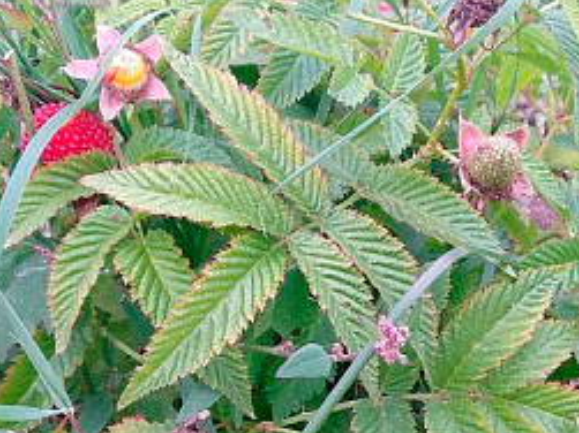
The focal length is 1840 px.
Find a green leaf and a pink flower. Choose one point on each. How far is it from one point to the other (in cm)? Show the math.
Green leaf: pixel (199, 196), depth ≈ 44.1 cm
Pink flower: pixel (121, 70), depth ≈ 45.8 cm
Difference across the image ≈ 3.9 cm
Depth difference = 45.8 − 44.1 = 1.7 cm
Straight-line distance = √(difference across the image² + depth difference²) = √(3.9² + 1.7²) = 4.3 cm
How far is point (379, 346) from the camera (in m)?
0.432
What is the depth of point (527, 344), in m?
0.470
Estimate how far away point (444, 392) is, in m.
0.466
